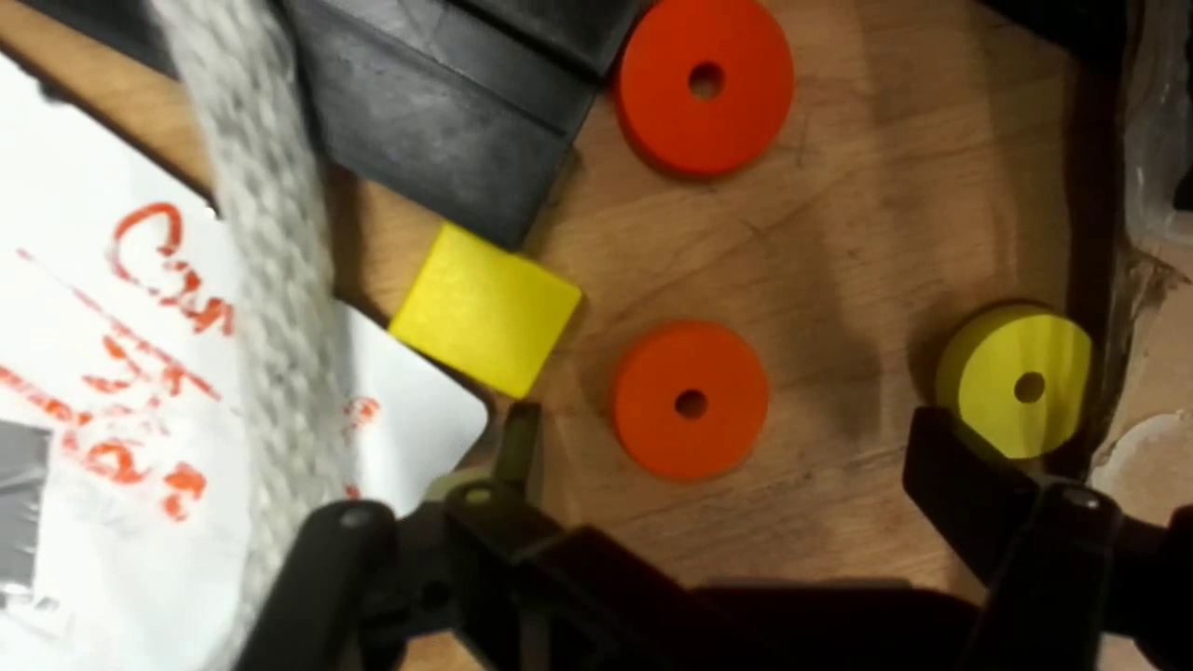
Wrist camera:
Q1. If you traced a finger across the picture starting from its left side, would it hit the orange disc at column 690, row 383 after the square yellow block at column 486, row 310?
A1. yes

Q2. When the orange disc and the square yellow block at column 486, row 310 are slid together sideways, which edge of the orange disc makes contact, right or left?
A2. left

